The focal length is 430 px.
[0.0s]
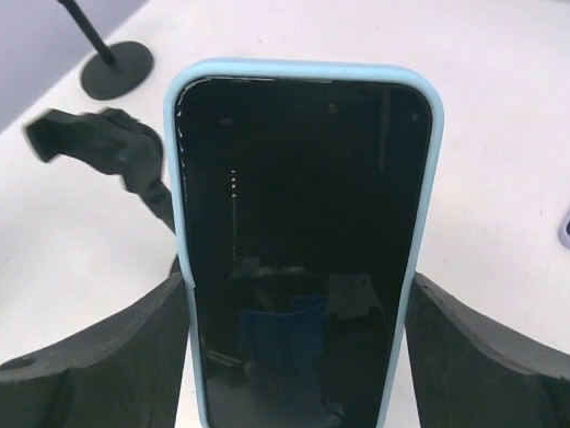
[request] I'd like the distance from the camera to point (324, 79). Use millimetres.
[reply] Roughly 111 millimetres.
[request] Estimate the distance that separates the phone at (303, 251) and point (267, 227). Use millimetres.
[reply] Straight line: 14 millimetres.
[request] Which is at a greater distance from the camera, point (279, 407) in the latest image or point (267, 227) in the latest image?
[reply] Farther: point (279, 407) in the latest image
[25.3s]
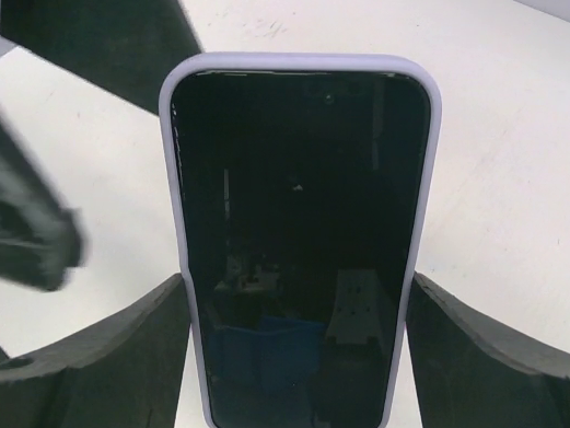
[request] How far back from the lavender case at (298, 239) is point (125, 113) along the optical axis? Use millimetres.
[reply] By about 386 millimetres.
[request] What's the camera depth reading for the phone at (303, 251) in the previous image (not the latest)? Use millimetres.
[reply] 133 millimetres, roughly.
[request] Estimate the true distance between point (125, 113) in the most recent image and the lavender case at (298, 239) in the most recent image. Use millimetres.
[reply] My estimate is 451 millimetres.
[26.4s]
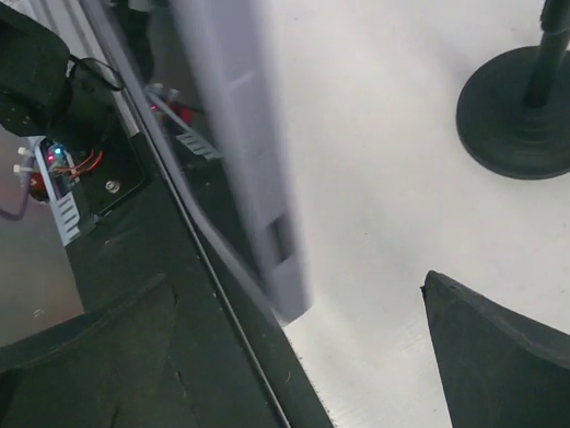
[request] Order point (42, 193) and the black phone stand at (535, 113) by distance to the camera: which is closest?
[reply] The black phone stand at (535, 113).
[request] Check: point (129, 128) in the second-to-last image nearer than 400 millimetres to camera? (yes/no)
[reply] No.
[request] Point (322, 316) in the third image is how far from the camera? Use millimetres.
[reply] I'd say 342 millimetres.
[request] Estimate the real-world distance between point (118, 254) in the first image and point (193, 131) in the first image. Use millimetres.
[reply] That's roughly 388 millimetres.
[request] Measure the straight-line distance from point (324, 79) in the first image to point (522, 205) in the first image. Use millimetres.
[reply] Estimated: 343 millimetres.
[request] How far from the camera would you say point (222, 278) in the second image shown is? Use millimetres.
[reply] 141 millimetres from the camera.
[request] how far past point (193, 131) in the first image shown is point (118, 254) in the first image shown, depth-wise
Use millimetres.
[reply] Approximately 349 millimetres.
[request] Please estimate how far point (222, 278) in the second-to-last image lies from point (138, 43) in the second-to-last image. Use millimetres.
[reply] roughly 78 millimetres
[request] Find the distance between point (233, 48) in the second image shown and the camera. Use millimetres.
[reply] Estimated at 562 millimetres.
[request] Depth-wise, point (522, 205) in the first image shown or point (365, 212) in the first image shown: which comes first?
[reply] That's point (365, 212) in the first image shown.
